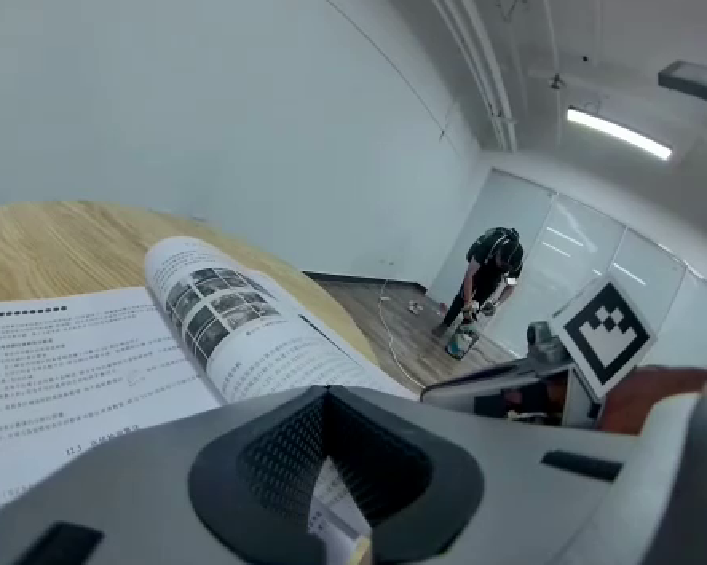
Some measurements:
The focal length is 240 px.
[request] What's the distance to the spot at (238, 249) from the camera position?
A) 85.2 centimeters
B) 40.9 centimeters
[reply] B) 40.9 centimeters
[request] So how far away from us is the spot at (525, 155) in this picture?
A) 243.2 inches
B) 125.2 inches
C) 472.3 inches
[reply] B) 125.2 inches
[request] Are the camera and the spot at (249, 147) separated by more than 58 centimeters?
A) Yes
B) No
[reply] A) Yes
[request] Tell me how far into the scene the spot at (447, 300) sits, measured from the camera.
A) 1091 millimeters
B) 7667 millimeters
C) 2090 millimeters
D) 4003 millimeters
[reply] D) 4003 millimeters
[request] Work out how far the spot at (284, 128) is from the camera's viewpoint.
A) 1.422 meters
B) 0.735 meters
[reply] A) 1.422 meters
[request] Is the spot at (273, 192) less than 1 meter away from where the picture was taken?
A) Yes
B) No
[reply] B) No
